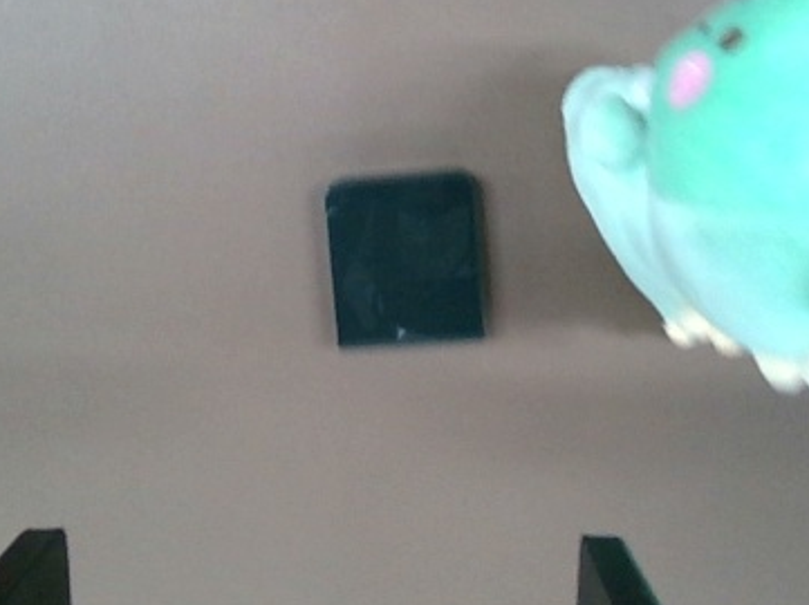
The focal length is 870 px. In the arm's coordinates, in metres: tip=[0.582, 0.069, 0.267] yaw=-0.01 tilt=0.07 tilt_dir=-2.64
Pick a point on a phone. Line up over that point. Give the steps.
Phone: at (406, 261)
Where the gripper would land: (393, 283)
Gap right in the picture ≈ 0.006 m
Gap up in the picture ≈ 0.011 m
Picture right, in the arm's axes = (cos(yaw), sin(yaw)) = (cos(-0.01), sin(-0.01)) = (1.000, -0.010)
Picture up, in the arm's axes = (-sin(yaw), cos(yaw)) = (0.010, 1.000)
Move = gap right × picture right + gap up × picture up = 0.006 × (1.000, -0.010) + 0.011 × (0.010, 1.000) = (0.006, 0.011) m
Goal = tip + move = (0.582, 0.069) + (0.006, 0.011) = (0.588, 0.080) m
Length of the move = √(0.006² + 0.011²) = 0.013 m
Lined up before the move (within 0.02 m)? 0.013 < 0.02, so yes
